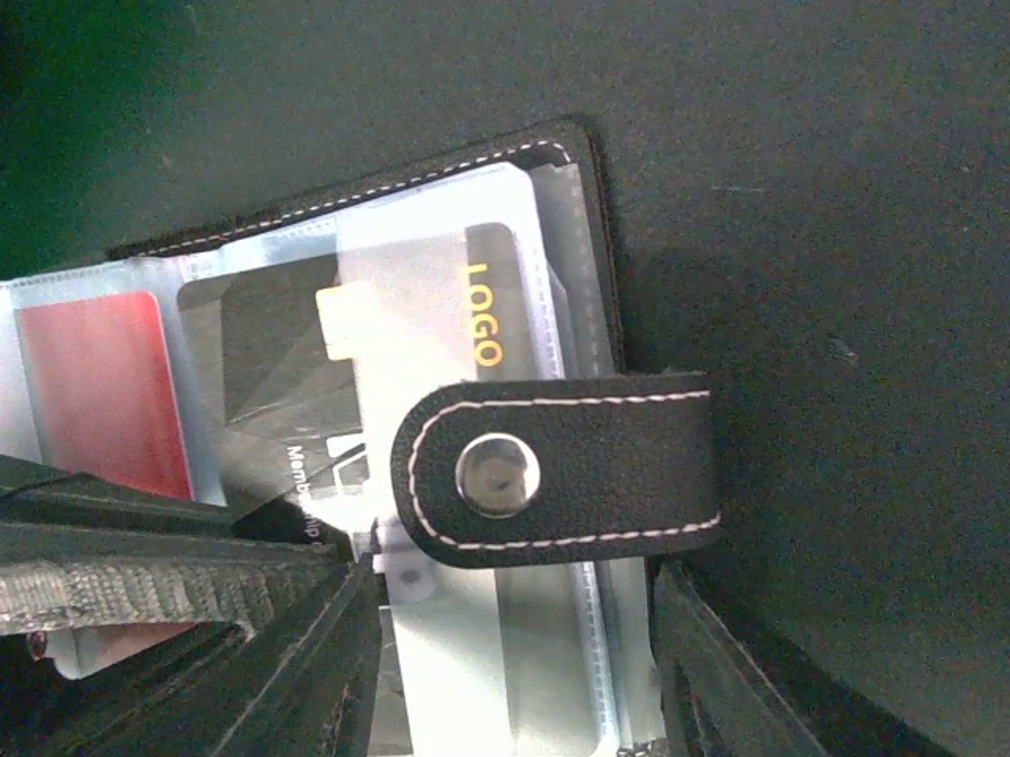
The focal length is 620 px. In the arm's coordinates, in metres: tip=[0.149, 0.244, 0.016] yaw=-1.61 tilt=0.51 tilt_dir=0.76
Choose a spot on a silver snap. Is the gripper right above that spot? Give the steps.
Silver snap: at (496, 466)
Going straight down, the gripper lands at: (516, 595)
Offset right in the image ≈ 0.004 m
Offset up in the image ≈ 0.025 m
Image right, in the arm's axes = (cos(yaw), sin(yaw)) = (cos(-1.61), sin(-1.61)) = (-0.039, -0.999)
Image up, in the arm's axes = (-sin(yaw), cos(yaw)) = (0.999, -0.039)
Move = offset right * image right + offset up * image up = 0.004 * (-0.039, -0.999) + 0.025 * (0.999, -0.039) = (0.025, -0.005) m
New position = tip + move = (0.149, 0.244) + (0.025, -0.005) = (0.174, 0.239) m
Length of the move = sqrt(0.025^2 + (-0.005)^2) = 0.025 m
Lined up (within 0.02 m)? 0.025 >= 0.02, so no
